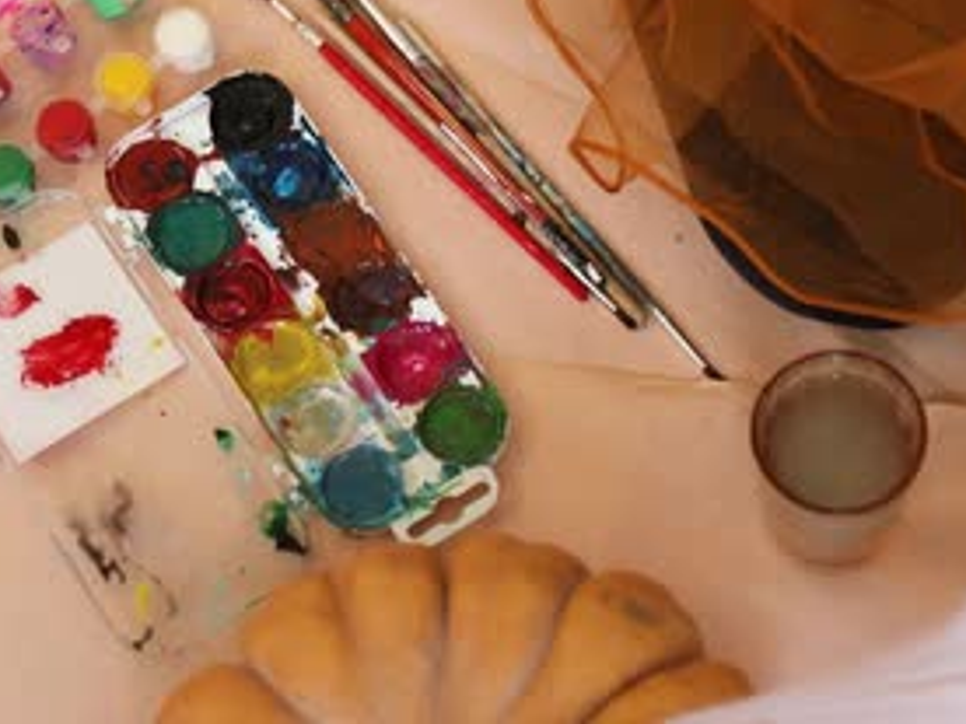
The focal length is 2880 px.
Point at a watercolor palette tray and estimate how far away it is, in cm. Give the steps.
Pixel: (313, 309)
Opposite edges: (173, 110), (463, 526)
Size in the image = √((463 - 173)² + (526 - 110)²) = 507 px
Real size ≈ 18.9 cm
Distance = focal length · real size / size in the image = 2880 · 18.9 / 507 = 107.4 cm
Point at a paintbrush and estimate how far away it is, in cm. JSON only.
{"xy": [456, 113], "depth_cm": 110.3}
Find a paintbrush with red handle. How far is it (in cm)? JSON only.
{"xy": [421, 138], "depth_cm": 110.0}
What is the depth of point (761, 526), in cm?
104.9
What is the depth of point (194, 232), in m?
1.081
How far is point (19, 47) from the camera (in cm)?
111.5
